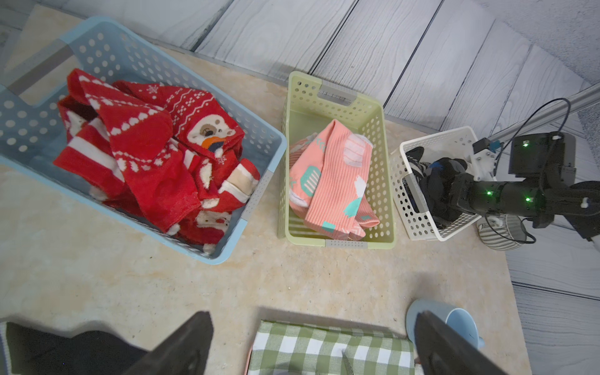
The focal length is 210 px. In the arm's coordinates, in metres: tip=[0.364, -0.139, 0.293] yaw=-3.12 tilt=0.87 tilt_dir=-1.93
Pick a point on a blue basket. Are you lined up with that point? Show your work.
Blue basket: pixel (113, 53)
Going straight down, the gripper lands at: (239, 286)
Gap right in the picture ≈ -0.212 m
Gap up in the picture ≈ 0.310 m
Picture right, in the arm's axes = (cos(yaw), sin(yaw)) = (cos(-3.12), sin(-3.12)) = (-1.000, -0.022)
Picture up, in the arm's axes = (-sin(yaw), cos(yaw)) = (0.022, -1.000)
Move = gap right × picture right + gap up × picture up = -0.212 × (-1.000, -0.022) + 0.310 × (0.022, -1.000) = (0.219, -0.305) m
Goal = tip + move = (0.364, -0.139) + (0.219, -0.305) = (0.583, -0.444) m
Distance to move = √(0.219² + (-0.305)²) = 0.375 m
Lined up (within 0.02 m)? 0.375 ≥ 0.02, so no
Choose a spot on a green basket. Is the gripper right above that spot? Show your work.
Green basket: pixel (319, 102)
Going straight down, the gripper lands at: (239, 286)
Gap right in the picture ≈ 0.125 m
Gap up in the picture ≈ 0.334 m
Picture right, in the arm's axes = (cos(yaw), sin(yaw)) = (cos(-3.12), sin(-3.12)) = (-1.000, -0.022)
Picture up, in the arm's axes = (-sin(yaw), cos(yaw)) = (0.022, -1.000)
Move = gap right × picture right + gap up × picture up = 0.125 × (-1.000, -0.022) + 0.334 × (0.022, -1.000) = (-0.118, -0.337) m
Goal = tip + move = (0.364, -0.139) + (-0.118, -0.337) = (0.246, -0.476) m
Distance to move = √((-0.118)² + (-0.337)²) = 0.357 m
Lined up (within 0.02 m)? 0.357 ≥ 0.02, so no
